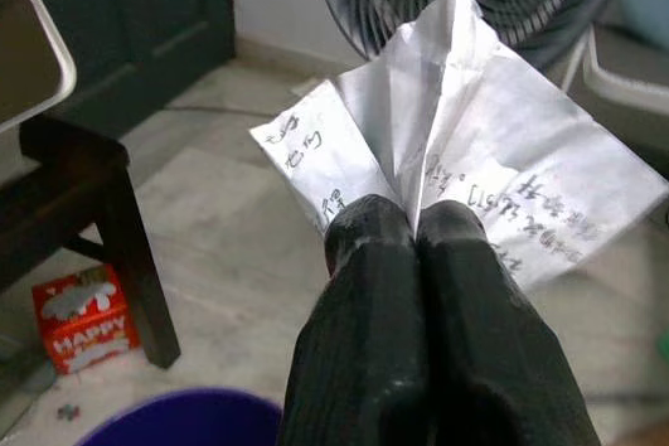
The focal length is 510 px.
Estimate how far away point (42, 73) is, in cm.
45.0
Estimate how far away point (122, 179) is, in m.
0.60
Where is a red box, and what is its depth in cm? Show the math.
Position in the image: (82, 314)
Edge pixels: (69, 274), (98, 362)
Span in the image = √((98 − 69)² + (362 − 274)²) = 93 px
True span ≈ 15.3 cm
Distance = focal length × true span / span in the image = 510 × 15.3 / 93 = 83.9 cm
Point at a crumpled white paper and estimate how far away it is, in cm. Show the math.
Position in the image: (454, 132)
Edge pixels: (385, 53), (546, 280)
Span in the image = √((546 − 385)² + (280 − 53)²) = 278 px
True span ≈ 6.5 cm
Distance = focal length × true span / span in the image = 510 × 6.5 / 278 = 11.9 cm
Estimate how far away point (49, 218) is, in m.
0.52
